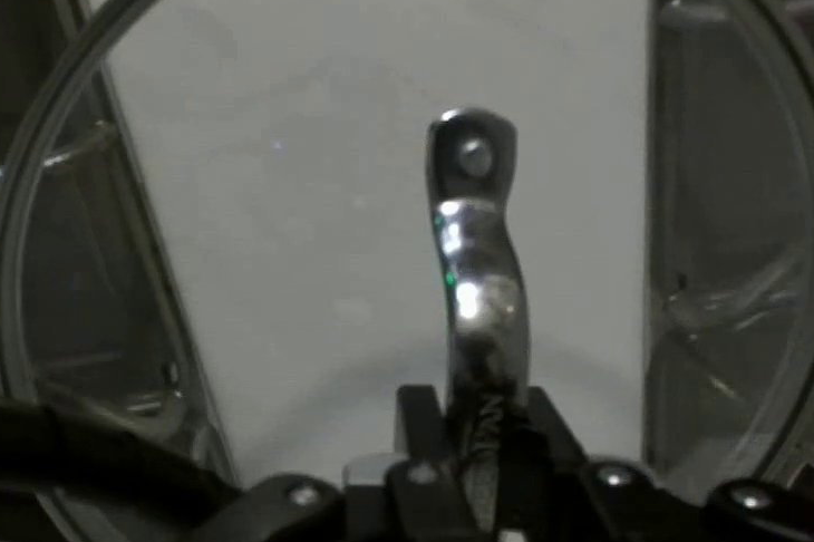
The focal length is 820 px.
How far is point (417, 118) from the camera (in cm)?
26.9
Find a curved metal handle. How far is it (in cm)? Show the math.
Pixel: (470, 137)
Edges: (468, 110), (488, 395)
Apparent size = sqrt((488 - 468)**2 + (395 - 110)**2) = 286 px
True size ~ 5.5 cm
Depth = focal length * true size / apparent size = 820 * 5.5 / 286 = 15.8 cm
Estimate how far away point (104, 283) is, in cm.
29.5
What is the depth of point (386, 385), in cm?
32.1
